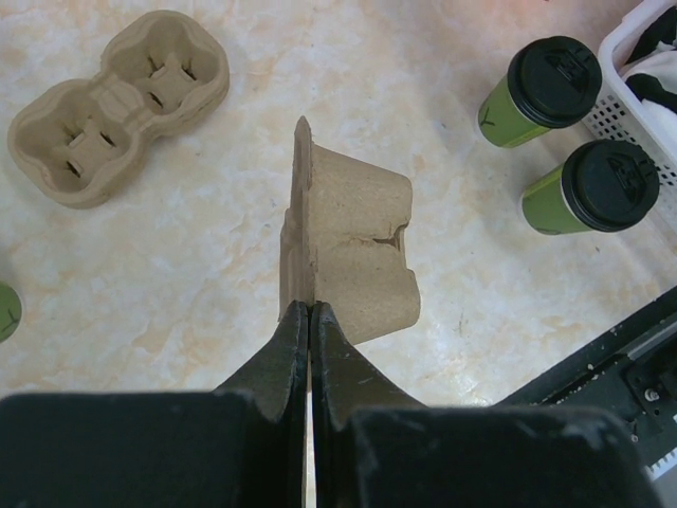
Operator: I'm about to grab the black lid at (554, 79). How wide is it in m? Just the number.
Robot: 0.091
